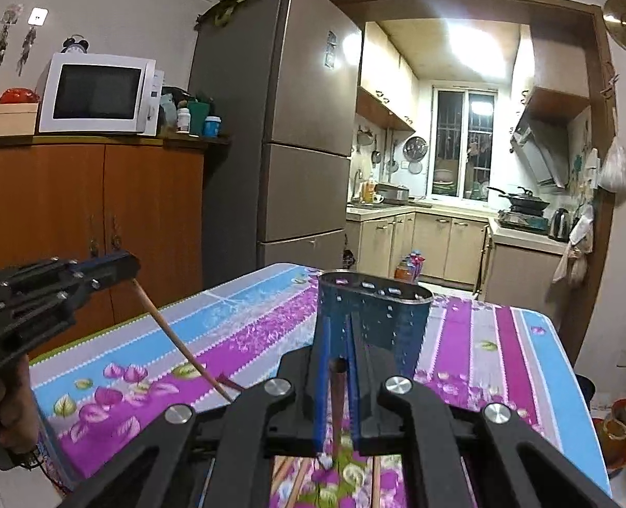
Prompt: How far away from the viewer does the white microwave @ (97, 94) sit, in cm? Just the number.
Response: 67.9

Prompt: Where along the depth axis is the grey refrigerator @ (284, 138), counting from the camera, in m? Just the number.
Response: 1.067

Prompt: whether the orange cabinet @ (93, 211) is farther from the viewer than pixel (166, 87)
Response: no

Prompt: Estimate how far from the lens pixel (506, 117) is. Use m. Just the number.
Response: 2.874

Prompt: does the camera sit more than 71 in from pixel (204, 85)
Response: no

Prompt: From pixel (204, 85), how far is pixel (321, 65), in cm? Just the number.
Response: 53.0

